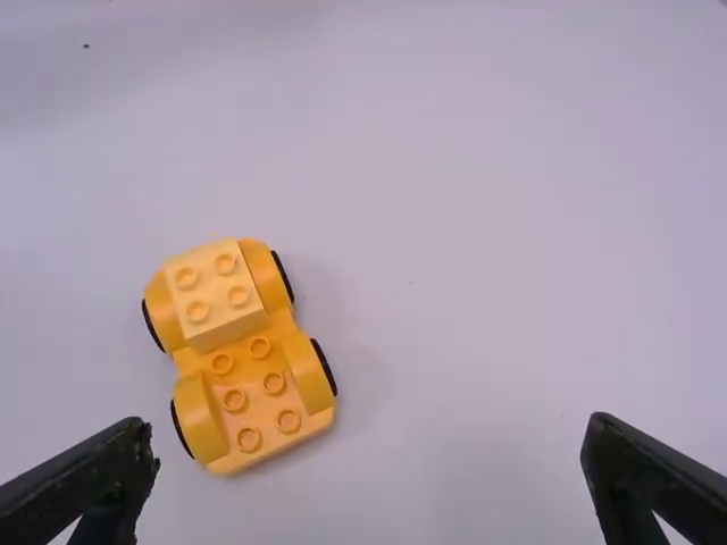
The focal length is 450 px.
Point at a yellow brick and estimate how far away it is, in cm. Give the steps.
Position in the image: (216, 298)
Edges: (194, 249), (231, 340)
Size in the image = sqrt((231 - 194)^2 + (340 - 249)^2) = 98 px
Physical size: about 4.1 cm
Depth = focal length * physical size / size in the image = 450 * 4.1 / 98 = 18.8 cm
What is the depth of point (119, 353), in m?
0.201
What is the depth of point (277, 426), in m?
0.167
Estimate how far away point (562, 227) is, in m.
0.243
